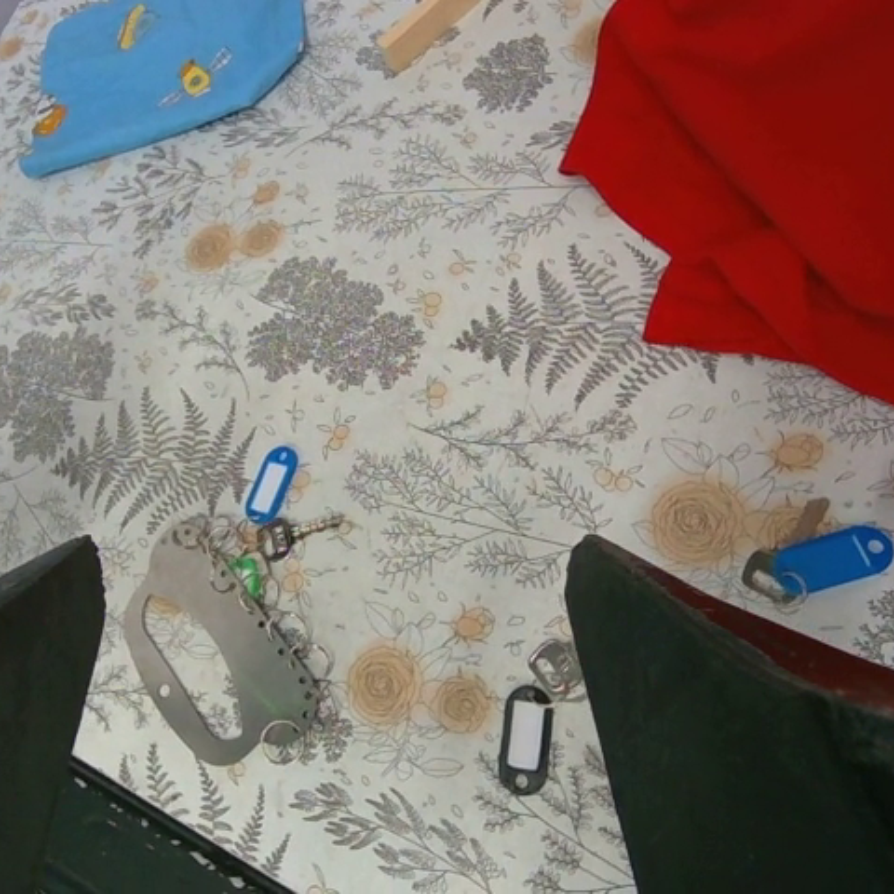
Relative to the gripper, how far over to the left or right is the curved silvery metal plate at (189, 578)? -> Left 87 mm
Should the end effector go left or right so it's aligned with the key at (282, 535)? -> Left
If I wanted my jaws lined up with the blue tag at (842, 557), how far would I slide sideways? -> Right 221 mm
